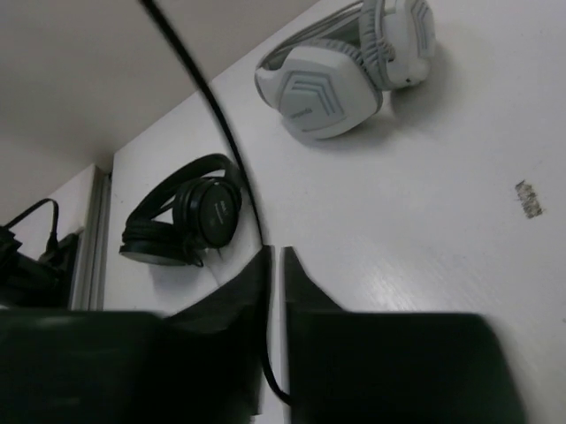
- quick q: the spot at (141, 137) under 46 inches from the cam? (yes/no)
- Yes.
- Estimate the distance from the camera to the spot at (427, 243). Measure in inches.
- Approximately 9.8 inches.
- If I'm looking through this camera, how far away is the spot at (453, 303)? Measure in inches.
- Approximately 8.5 inches.
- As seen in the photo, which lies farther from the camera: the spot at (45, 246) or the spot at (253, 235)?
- The spot at (45, 246).
